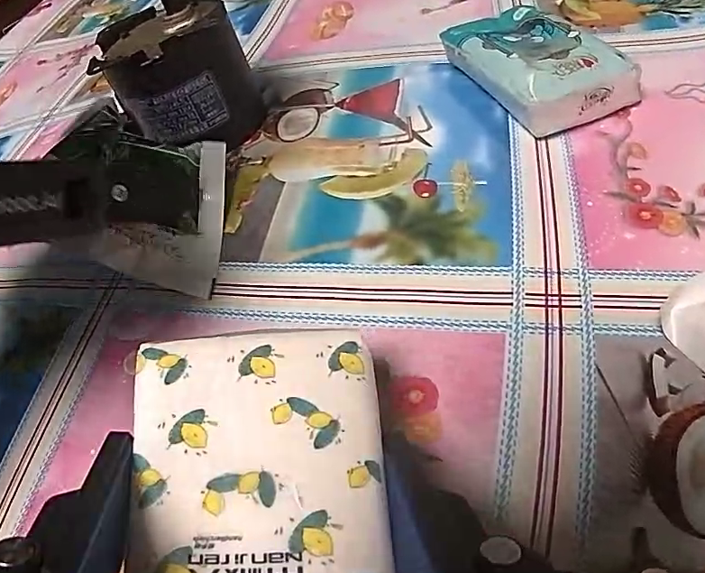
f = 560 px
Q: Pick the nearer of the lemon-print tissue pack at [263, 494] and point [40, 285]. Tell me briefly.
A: The lemon-print tissue pack at [263, 494], it seems.
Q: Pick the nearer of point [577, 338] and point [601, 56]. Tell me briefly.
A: Point [577, 338], it seems.
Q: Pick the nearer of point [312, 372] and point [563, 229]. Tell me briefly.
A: Point [312, 372], it seems.
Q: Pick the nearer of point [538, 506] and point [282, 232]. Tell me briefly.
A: Point [538, 506], it seems.
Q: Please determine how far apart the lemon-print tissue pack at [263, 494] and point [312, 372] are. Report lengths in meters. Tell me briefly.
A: approx 0.028 m
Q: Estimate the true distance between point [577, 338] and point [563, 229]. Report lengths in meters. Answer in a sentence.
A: The distance is about 0.040 m.
